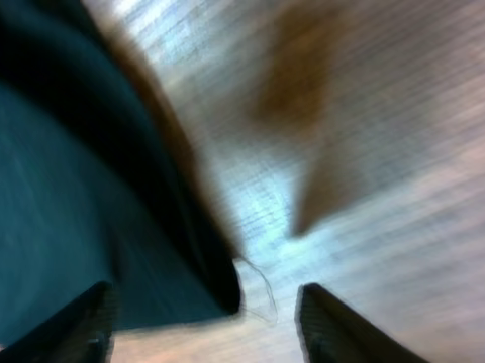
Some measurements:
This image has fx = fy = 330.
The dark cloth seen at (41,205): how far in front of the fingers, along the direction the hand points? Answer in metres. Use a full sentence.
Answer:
The approach-axis offset between the TCP and the dark cloth seen at (41,205) is 0.024 metres.
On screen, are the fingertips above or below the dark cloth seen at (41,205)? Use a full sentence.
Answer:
In the image, the fingertips are below the dark cloth seen at (41,205).
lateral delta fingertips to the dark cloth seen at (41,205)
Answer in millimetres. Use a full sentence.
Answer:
Laterally, the dark cloth seen at (41,205) lies away from the gripper tips by 55 millimetres to the left.
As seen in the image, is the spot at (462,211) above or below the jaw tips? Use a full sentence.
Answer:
In the image, the spot at (462,211) is above the jaw tips.
